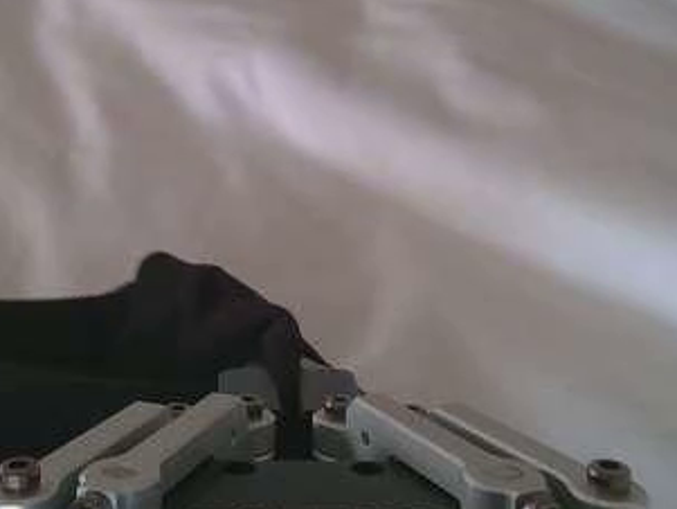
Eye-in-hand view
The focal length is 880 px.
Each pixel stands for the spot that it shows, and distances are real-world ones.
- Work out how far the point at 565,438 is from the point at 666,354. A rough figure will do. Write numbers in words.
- Two inches.
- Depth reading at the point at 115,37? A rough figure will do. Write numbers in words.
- Twenty-three inches.
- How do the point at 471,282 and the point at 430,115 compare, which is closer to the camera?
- The point at 471,282.
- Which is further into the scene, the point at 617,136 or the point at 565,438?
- The point at 617,136.
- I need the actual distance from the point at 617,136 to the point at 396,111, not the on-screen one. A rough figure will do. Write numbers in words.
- Four inches.
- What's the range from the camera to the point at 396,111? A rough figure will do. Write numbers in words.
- Sixteen inches.
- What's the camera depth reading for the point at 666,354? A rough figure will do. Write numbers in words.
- Eleven inches.
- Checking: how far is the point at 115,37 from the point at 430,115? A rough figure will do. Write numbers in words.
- Eleven inches.
